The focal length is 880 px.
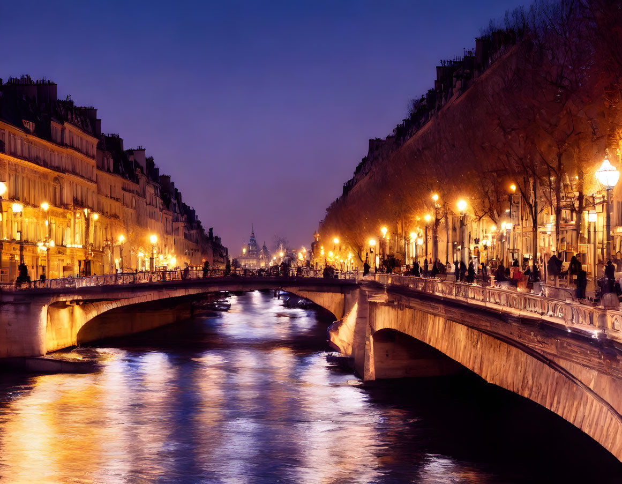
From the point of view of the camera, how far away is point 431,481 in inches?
1079

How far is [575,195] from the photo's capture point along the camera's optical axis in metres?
40.0

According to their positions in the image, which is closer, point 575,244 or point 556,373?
point 556,373

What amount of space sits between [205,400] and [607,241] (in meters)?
23.2

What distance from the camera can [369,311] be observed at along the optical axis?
5109 centimetres

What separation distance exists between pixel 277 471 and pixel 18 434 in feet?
38.8

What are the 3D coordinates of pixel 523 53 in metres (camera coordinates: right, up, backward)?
(10.31, 9.17, -42.78)

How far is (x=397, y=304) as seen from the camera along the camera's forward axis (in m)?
40.3

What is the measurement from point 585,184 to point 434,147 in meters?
17.5

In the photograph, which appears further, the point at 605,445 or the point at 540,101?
the point at 540,101

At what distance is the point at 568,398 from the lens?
17312mm

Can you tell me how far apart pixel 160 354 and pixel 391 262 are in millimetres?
19527

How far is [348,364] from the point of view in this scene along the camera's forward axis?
54.5 m

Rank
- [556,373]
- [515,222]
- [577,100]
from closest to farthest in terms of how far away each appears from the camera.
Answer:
1. [556,373]
2. [577,100]
3. [515,222]

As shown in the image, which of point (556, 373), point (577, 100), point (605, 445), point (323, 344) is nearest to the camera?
point (605, 445)

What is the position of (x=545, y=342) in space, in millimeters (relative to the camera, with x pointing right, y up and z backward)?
(4804, -2062, -18016)

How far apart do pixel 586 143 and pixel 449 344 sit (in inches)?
495

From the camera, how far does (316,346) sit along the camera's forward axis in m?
68.0

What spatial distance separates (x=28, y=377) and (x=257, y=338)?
2893 centimetres

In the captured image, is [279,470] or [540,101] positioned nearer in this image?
[279,470]

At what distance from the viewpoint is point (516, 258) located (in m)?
58.5

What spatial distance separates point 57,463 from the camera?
3066cm

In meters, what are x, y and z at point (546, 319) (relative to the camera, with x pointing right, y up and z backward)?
(4.68, -1.53, -17.50)
